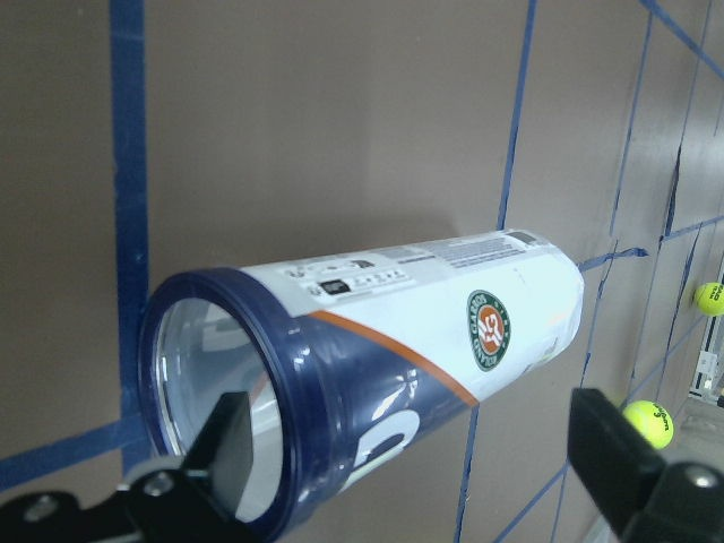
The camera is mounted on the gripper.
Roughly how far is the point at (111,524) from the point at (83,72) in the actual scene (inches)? 4.5in
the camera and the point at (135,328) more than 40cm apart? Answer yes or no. no
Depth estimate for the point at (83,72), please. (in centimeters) 14.0cm
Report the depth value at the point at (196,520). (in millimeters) 87mm
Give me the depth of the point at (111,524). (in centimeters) 8.8cm
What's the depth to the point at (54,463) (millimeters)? 154mm
